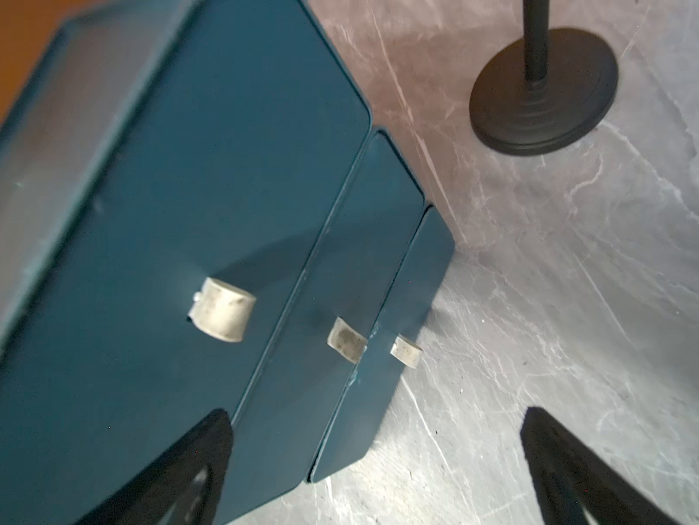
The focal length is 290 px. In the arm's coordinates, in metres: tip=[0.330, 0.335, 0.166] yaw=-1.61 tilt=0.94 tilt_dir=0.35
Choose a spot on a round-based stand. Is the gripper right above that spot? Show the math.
Round-based stand: at (528, 117)
Going straight down, the gripper lands at: (474, 401)
Offset right in the picture ~ 0.072 m
Offset up in the picture ~ 0.205 m
Picture right, in the arm's axes = (cos(yaw), sin(yaw)) = (cos(-1.61), sin(-1.61)) = (-0.039, -0.999)
Picture up, in the arm's axes = (-sin(yaw), cos(yaw)) = (0.999, -0.039)
Move = offset right * picture right + offset up * picture up = 0.072 * (-0.039, -0.999) + 0.205 * (0.999, -0.039) = (0.202, -0.080) m
Target = tip + move = (0.330, 0.335) + (0.202, -0.080) = (0.532, 0.255) m
Length of the move = sqrt(0.202**2 + (-0.080)**2) = 0.217 m
Lined up (within 0.02 m)? 0.217 >= 0.02, so no
